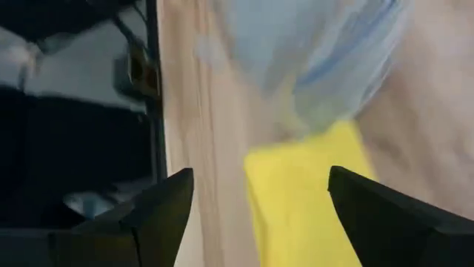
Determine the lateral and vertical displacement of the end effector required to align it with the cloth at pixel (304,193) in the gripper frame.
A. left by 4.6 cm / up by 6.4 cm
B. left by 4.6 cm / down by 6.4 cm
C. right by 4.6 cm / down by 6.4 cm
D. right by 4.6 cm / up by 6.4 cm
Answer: C
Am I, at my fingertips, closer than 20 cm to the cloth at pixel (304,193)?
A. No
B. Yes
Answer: B
